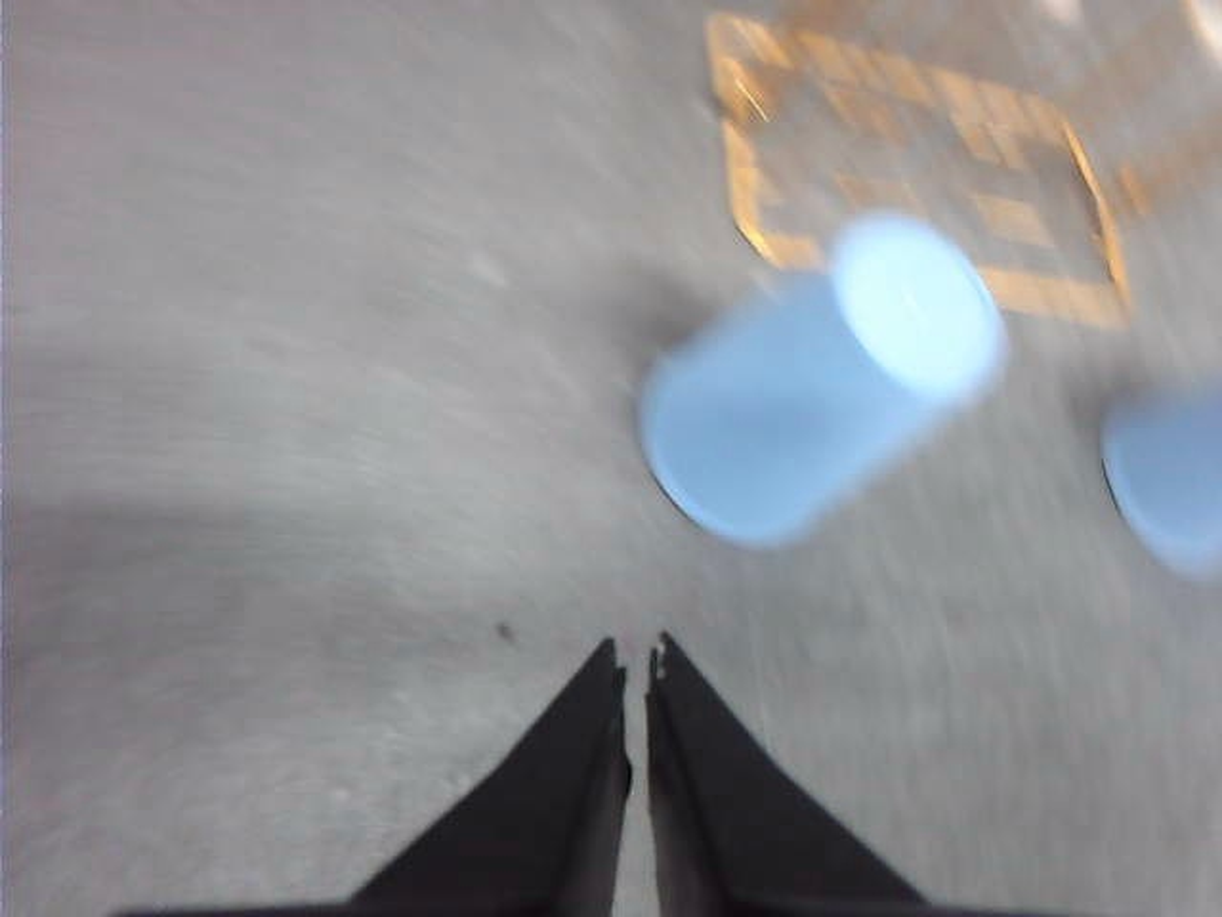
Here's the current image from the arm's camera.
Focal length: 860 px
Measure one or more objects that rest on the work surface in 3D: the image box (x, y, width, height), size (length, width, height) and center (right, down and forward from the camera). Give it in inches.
1. blue cup: [640, 214, 366, 332], [2.7, 2.7, 4.3], [2.5, -0.8, 11.4] in

